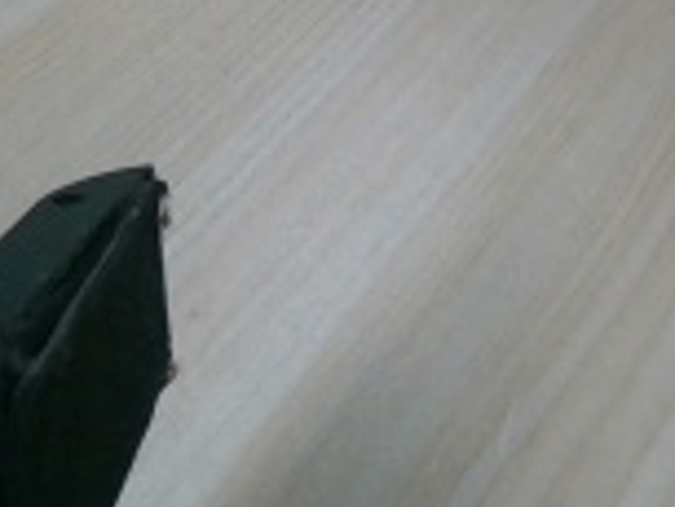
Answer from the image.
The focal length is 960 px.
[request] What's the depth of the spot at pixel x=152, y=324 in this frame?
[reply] It's about 9.0 centimetres away.
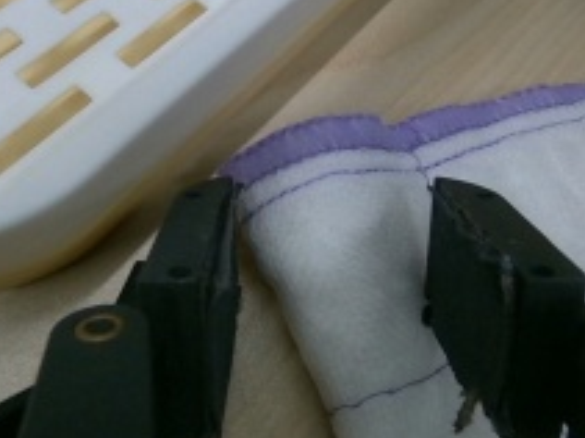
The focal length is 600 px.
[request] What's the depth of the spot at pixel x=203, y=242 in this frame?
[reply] It's about 7.7 centimetres away.
